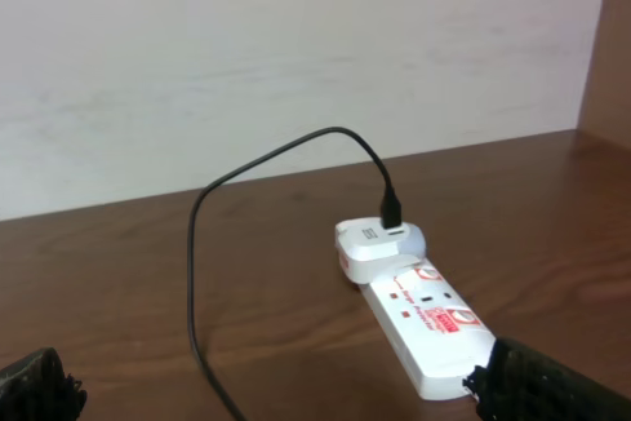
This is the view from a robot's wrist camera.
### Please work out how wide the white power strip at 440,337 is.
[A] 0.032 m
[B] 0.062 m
[B] 0.062 m

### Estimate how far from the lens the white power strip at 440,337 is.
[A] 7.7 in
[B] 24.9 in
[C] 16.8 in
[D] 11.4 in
[D] 11.4 in

